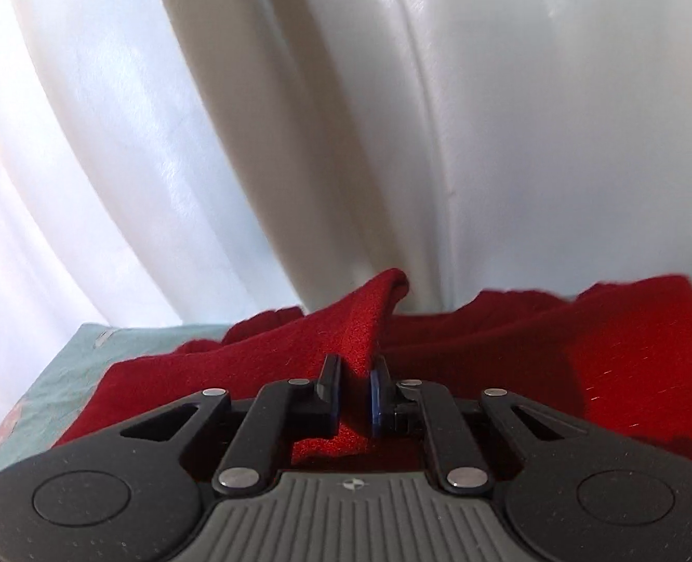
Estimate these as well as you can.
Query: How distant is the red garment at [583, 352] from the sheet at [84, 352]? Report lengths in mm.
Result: Just about 491 mm.
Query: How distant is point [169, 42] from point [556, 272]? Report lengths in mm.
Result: Just about 402 mm.
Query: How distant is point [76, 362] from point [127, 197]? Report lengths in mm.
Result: Just about 207 mm.
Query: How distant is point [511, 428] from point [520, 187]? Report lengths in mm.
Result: Just about 247 mm.
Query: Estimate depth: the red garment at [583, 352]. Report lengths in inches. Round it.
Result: Approximately 6 in.
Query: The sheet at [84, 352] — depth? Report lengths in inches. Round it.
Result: Around 15 in.
